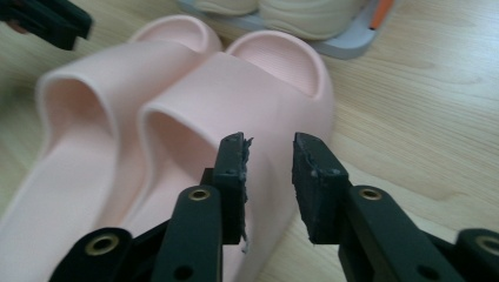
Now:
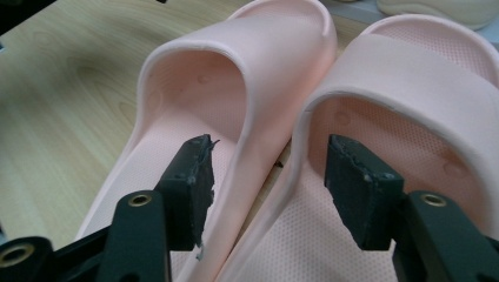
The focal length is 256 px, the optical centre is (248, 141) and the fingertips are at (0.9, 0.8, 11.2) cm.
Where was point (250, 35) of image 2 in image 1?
[114, 66]
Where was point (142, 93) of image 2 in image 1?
[45, 114]
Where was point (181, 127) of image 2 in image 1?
[91, 138]
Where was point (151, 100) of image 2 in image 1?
[56, 117]
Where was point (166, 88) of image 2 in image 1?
[69, 106]
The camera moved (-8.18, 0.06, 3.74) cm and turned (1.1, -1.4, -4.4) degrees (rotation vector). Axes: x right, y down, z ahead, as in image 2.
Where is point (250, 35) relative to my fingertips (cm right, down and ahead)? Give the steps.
Same point in image 1: (114, 66)
Lens distortion: small
With the camera's turn undone = (114, 66) rotated by (-1.1, 1.4, 4.4) degrees = (128, 63)
Shift in x = 128 - 250 = -122 px
Pixels from centre = 128 - 248 = -120 px
Depth = (focal length * move right - pixels from centre * move ahead) / shift = (256 * (-8.18) - (-120) * 3.74) / (-122) = (-2094.08 - (-448.8)) / (-122) = -1645.28 / (-122) = 13.5 cm
Right of the camera = (x - centre x) * depth / focal length = (250 - 248) * 13.5 / 256 = 0.1 cm
Down from the camera = (y - centre y) * depth / focal length = (35 - 141) * 13.5 / 256 = -5.6 cm
From the fingertips = (right, down, depth) - fingertips = (0.1, -5.6, 13.5) - (0.9, 0.8, 11.2) = (-0.8, -6.4, 2.3) cm
Would the fingertips close on that exact spot? no
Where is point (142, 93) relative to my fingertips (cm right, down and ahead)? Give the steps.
Same point in image 1: (45, 114)
Lens distortion: small
With the camera's turn undone = (45, 114) rotated by (-1.1, 1.4, 4.4) degrees = (58, 104)
Shift in x = 58 - 142 = -84 px
Pixels from centre = 58 - 248 = -190 px
Depth = (focal length * move right - pixels from centre * move ahead) / shift = (256 * (-8.18) - (-190) * 3.74) / (-84) = (-2094.08 - (-710.6)) / (-84) = -1383.48 / (-84) = 16.5 cm
Right of the camera = (x - centre x) * depth / focal length = (142 - 248) * 16.5 / 256 = -6.8 cm
Down from the camera = (y - centre y) * depth / focal length = (93 - 141) * 16.5 / 256 = -3.1 cm
From the fingertips = (right, down, depth) - fingertips = (-6.8, -3.1, 16.5) - (0.9, 0.8, 11.2) = (-7.7, -3.9, 5.3) cm
Would the fingertips close on that exact spot? no
